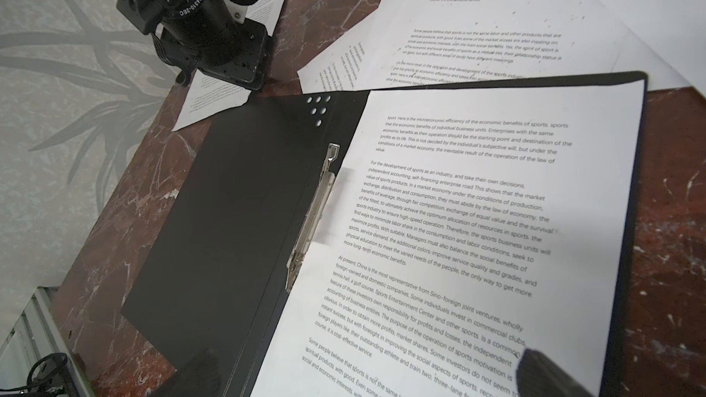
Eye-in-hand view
Which vertical edge of the frame is not the closest one to the folder, right or left? right
To hold on to the folder for as long as possible while panning, which way should the camera go, right or left? left
Should a hand pushing the clip toward the gripper rest on its right side, camera's view? no
Which way, right or left, should a helper shove the clip, as seen by the camera, so the gap between it and the gripper grows? left
